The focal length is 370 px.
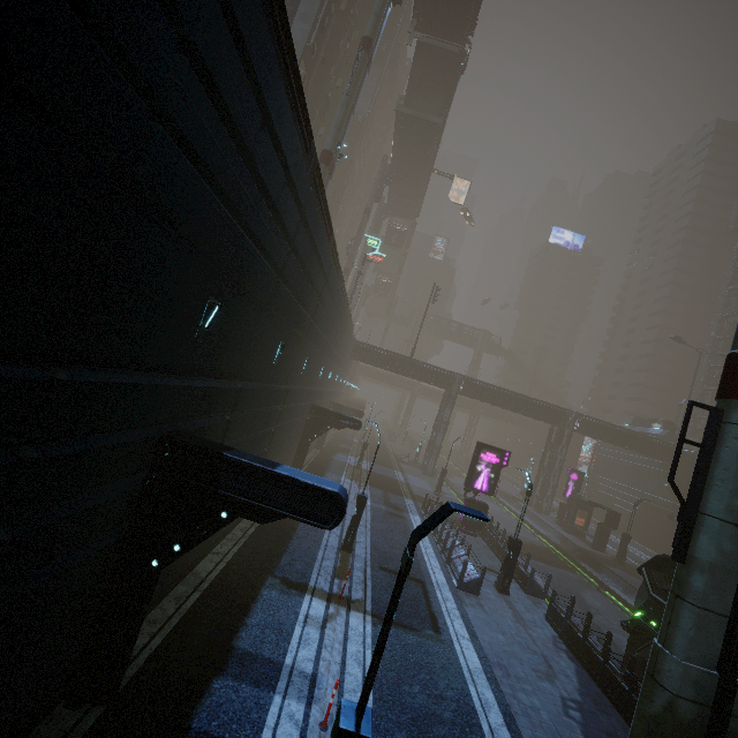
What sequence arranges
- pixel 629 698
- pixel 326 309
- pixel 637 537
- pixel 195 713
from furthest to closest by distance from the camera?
pixel 637 537 → pixel 326 309 → pixel 629 698 → pixel 195 713

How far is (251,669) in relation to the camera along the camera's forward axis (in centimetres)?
841

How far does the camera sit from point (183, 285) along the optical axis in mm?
6320

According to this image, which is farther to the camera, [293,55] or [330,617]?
[330,617]

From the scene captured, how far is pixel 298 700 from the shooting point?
8.02 m

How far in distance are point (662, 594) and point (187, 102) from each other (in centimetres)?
1846

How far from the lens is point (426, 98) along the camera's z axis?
40094mm

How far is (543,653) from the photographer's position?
13.1 m

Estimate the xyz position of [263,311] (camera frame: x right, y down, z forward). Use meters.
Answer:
(-3.02, -1.63, 10.56)

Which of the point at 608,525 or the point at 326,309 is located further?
the point at 608,525

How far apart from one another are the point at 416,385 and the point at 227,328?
7029 centimetres

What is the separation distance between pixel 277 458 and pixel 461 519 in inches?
517

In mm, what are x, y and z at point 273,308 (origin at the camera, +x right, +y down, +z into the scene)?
(-2802, -1783, 10867)

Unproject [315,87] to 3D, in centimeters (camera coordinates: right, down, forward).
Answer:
(-510, -2679, 3506)

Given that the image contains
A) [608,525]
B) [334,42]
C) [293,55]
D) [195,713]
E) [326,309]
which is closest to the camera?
[195,713]

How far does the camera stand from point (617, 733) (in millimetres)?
10234

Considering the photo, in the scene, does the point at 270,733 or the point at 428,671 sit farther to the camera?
the point at 428,671

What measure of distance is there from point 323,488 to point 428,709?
6.89m

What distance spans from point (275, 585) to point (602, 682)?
11.2 m

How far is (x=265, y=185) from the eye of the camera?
7.66 meters

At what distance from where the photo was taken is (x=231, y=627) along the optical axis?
9.46 m

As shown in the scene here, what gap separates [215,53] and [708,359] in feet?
242

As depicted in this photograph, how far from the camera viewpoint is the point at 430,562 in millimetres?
17875
